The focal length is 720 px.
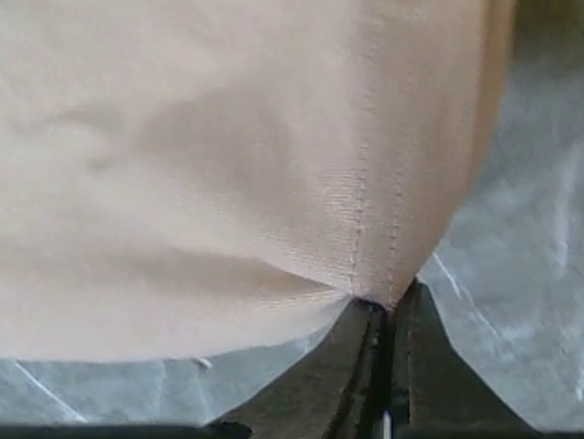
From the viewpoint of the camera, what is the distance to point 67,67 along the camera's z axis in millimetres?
225

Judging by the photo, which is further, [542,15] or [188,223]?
[188,223]

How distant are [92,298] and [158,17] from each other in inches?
4.56

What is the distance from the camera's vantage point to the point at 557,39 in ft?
0.559

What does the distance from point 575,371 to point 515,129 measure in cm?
9.3

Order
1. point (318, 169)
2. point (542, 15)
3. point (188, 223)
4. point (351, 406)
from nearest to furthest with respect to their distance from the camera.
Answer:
point (351, 406)
point (542, 15)
point (318, 169)
point (188, 223)

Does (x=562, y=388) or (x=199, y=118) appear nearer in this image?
(x=199, y=118)

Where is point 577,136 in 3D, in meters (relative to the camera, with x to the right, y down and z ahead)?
(0.076, -0.022, 0.183)

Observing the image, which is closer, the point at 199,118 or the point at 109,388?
the point at 199,118

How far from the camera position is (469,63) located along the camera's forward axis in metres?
0.167

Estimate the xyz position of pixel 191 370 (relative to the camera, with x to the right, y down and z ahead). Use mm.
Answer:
(-39, 60, 299)

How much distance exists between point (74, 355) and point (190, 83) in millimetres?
149

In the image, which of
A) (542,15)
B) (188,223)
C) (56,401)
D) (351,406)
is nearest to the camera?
(351,406)

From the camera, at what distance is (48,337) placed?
0.306 metres

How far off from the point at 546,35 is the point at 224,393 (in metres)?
0.196

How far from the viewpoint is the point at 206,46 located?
0.203m

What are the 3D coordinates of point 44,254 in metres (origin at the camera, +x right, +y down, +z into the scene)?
(-0.086, 0.012, 0.274)

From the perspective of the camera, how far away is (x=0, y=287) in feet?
0.965

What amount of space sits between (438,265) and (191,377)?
125 mm

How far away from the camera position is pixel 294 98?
19.6cm

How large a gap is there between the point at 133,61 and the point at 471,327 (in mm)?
134

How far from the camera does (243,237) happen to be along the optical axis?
8.76 inches

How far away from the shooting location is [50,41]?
0.222m
